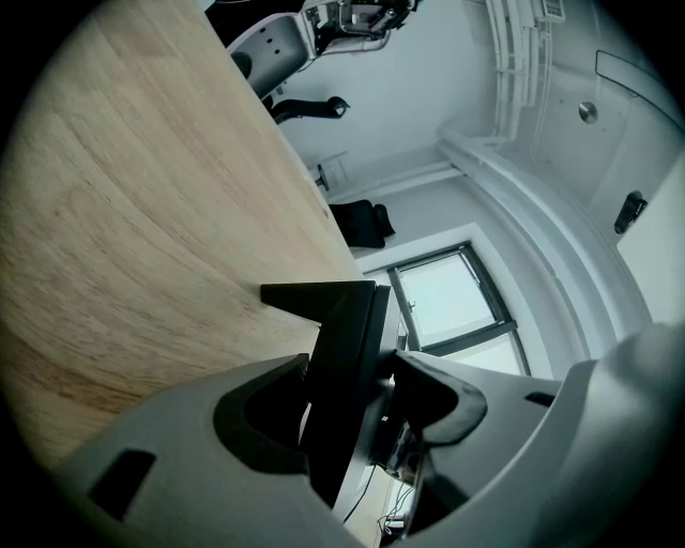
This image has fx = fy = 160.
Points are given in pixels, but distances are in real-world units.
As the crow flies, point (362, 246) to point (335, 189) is 95.8 cm.
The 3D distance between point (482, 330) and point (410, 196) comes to 154.9 cm.
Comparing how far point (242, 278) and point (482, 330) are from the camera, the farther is point (482, 330).
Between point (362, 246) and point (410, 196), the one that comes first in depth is point (362, 246).
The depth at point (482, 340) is 103.2 cm.
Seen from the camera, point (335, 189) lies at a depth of 184.7 cm.
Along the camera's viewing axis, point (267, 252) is 14.7 cm out.
